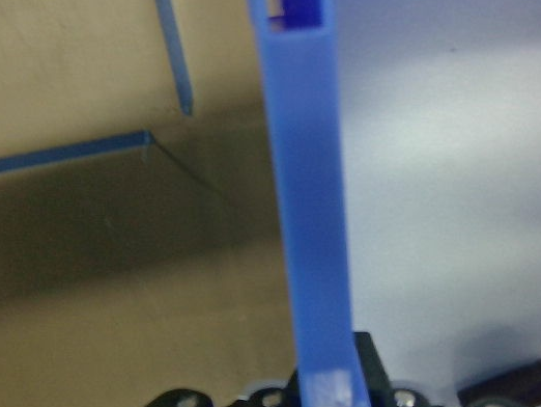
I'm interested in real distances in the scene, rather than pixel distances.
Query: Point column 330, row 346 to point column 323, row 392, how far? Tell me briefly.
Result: Somewhere around 1.2 centimetres.
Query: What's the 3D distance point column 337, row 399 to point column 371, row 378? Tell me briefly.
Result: Approximately 1.9 centimetres.
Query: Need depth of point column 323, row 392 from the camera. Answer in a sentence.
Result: It's about 10.5 centimetres away.
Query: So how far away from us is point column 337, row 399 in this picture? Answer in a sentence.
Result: The camera is 10.5 centimetres from point column 337, row 399.
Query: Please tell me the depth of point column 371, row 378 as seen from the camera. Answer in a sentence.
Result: Point column 371, row 378 sits about 12.1 centimetres away.
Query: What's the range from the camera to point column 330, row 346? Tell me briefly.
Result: 10.2 centimetres or so.
